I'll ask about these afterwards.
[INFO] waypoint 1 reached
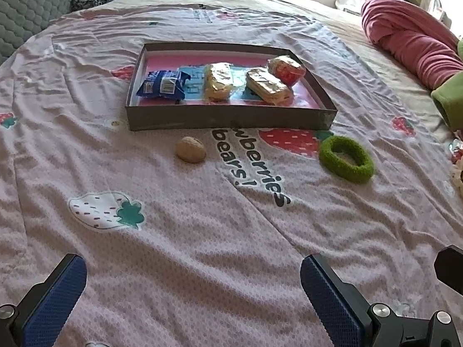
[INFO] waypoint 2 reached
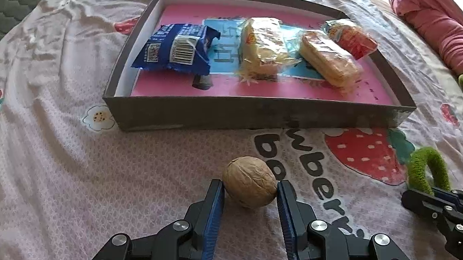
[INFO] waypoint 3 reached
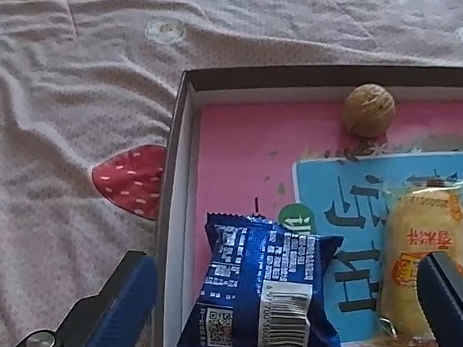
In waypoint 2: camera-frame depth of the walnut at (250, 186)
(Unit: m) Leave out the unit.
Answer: 0.112
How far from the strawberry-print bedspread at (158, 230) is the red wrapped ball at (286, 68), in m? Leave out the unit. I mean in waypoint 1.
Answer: 0.329
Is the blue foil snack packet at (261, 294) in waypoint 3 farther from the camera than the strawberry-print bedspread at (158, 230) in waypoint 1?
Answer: No.
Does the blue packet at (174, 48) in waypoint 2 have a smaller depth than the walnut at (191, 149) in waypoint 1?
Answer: Yes.
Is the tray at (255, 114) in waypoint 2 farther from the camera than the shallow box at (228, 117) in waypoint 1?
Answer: No.
